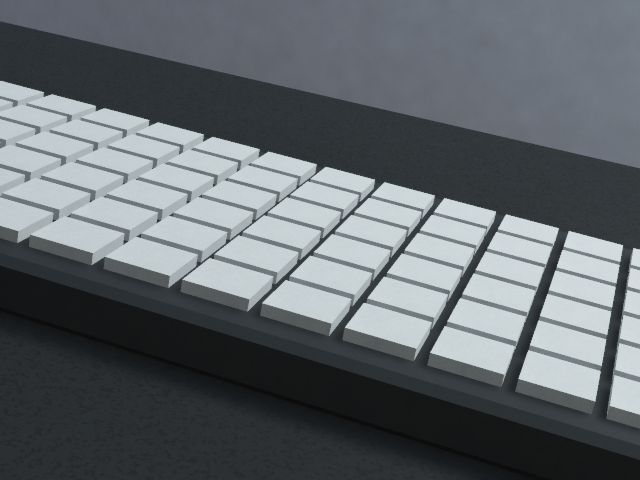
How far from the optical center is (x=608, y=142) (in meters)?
2.401

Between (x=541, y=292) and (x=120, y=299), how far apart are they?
11.0cm

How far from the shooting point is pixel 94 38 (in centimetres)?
310.0

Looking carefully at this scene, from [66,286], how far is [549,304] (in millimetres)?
115

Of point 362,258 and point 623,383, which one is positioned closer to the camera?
point 623,383

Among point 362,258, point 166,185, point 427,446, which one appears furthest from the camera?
point 166,185

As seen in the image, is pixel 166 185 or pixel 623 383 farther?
pixel 166 185

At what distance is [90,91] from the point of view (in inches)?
17.94

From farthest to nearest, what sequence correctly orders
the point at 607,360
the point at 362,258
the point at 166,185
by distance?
the point at 166,185 → the point at 362,258 → the point at 607,360

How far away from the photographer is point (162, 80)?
1.620ft

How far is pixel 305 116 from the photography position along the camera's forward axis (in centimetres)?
48.0

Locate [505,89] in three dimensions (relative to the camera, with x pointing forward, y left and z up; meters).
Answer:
(2.500, -0.400, 0.325)

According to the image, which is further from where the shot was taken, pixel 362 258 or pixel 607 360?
pixel 362 258

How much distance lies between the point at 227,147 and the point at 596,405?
0.518 feet

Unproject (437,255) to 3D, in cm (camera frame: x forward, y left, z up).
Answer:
(30.0, -3.0, -0.4)

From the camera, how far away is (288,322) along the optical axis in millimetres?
251

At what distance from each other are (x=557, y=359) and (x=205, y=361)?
3.01 inches

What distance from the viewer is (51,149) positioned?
12.77 inches

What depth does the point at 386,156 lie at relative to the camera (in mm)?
445

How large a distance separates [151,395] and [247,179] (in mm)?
105

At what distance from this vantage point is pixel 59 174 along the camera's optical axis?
306mm

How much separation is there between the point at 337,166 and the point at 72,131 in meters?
0.111

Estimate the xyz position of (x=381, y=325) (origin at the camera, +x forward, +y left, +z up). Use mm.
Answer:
(252, -13, -19)
